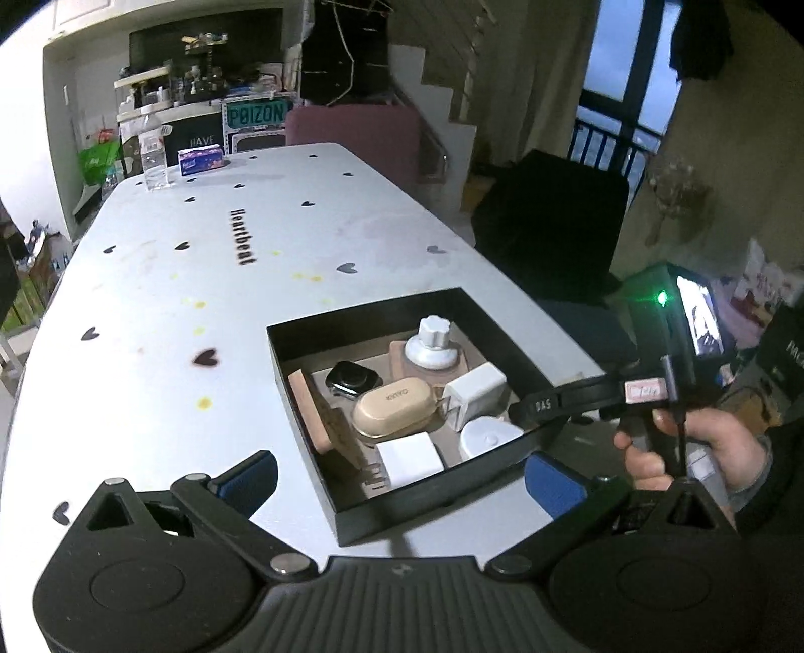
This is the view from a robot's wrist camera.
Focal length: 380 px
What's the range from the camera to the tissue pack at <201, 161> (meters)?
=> 0.749 meters.
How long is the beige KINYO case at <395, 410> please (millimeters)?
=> 72 millimeters.
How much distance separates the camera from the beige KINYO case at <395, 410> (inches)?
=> 11.3 inches.
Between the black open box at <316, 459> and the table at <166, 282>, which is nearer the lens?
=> The black open box.
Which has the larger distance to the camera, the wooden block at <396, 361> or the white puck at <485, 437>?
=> The wooden block.
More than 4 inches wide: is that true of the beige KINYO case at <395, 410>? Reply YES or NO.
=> NO.
